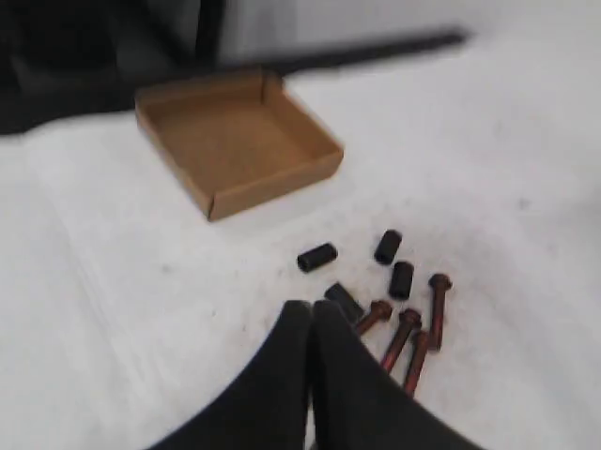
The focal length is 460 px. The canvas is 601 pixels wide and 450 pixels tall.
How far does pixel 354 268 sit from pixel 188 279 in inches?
5.29

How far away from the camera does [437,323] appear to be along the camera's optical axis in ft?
1.189

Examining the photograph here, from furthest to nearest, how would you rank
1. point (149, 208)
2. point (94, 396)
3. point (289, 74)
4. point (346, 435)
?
point (289, 74)
point (149, 208)
point (94, 396)
point (346, 435)

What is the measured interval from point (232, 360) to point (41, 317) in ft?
0.403

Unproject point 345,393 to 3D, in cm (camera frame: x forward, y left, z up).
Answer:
(7.6, -0.7, -3.1)

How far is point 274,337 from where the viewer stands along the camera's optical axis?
9.4cm

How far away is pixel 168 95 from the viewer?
44.6 centimetres

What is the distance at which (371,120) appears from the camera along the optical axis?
0.519 meters

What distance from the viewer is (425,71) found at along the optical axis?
622mm

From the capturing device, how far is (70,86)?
16.72 inches

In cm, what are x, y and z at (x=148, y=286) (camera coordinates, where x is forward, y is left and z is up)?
(32.6, 10.7, -5.7)

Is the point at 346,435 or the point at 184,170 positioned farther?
the point at 184,170

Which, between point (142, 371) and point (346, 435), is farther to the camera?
point (142, 371)

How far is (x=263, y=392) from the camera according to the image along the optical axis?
75 millimetres

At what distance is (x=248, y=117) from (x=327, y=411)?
409 mm

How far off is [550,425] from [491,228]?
18.1cm

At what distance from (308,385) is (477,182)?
1.465 ft

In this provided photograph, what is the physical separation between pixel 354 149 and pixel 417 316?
19.0 centimetres

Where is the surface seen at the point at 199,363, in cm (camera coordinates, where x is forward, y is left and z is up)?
(30.3, 6.6, -10.3)

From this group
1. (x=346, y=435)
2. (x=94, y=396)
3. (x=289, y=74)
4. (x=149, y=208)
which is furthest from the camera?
(x=289, y=74)

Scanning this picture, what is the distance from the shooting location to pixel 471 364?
1.178 ft

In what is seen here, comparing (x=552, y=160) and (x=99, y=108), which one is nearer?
(x=99, y=108)

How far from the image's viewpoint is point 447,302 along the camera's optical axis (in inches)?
15.30
